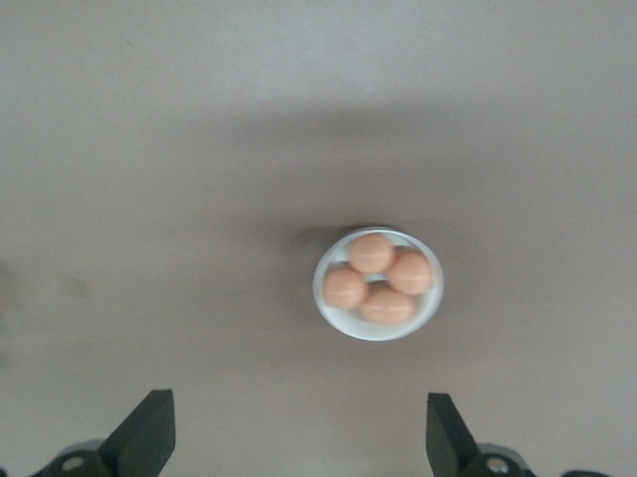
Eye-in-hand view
Looking at the brown egg at <371, 250>, how wide is it?
A: 7.1 centimetres
B: 4.2 centimetres
C: 11.7 centimetres
-> B
How far away from the viewer does the brown egg at <371, 250> sit?
A: 81.0 centimetres
B: 39.5 centimetres
-> B
